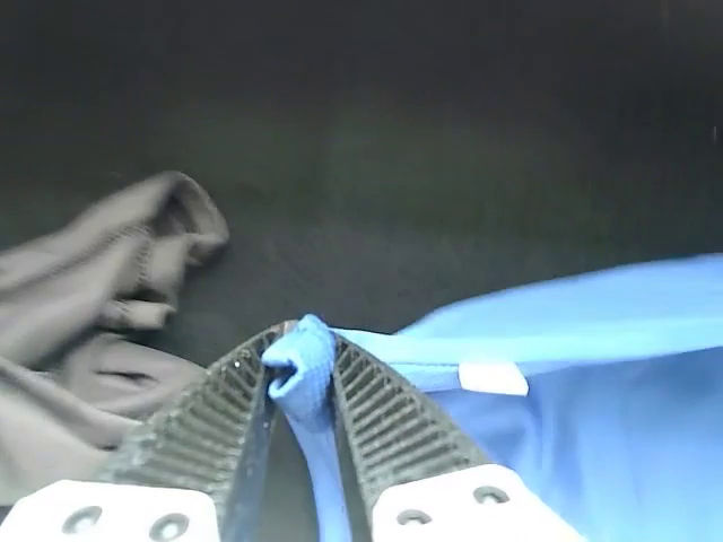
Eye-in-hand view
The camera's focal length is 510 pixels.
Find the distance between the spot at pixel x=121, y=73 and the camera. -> Approx. 24.6 cm
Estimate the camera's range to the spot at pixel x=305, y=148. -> Approx. 23.3 cm
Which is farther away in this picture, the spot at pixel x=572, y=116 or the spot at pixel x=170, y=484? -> The spot at pixel x=572, y=116
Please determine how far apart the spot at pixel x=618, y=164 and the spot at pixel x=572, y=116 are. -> Approx. 2.8 cm
